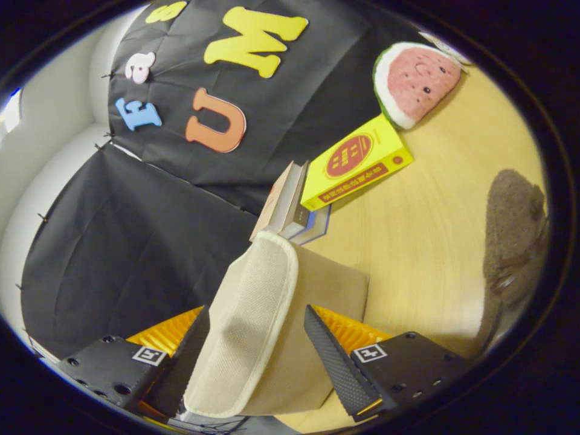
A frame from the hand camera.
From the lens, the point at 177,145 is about 0.879 meters away.
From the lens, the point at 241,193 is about 1.002 meters away.
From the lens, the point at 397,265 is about 0.211 meters away.
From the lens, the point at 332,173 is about 0.403 meters away.
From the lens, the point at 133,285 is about 0.750 meters away.
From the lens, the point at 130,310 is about 0.667 meters away.
